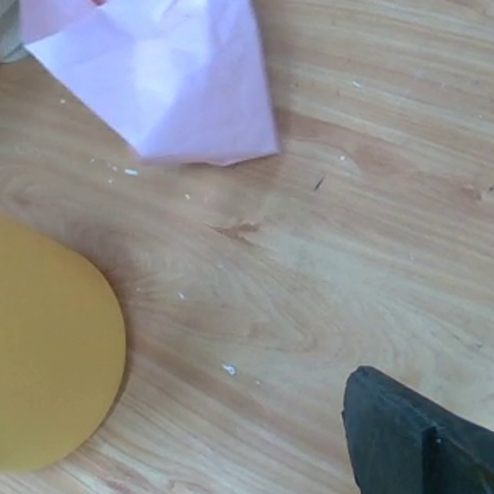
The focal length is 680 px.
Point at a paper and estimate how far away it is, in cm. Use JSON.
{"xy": [138, 19], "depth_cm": 31.8}
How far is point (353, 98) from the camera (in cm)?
34.3
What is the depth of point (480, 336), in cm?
29.8
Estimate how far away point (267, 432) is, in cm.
32.0
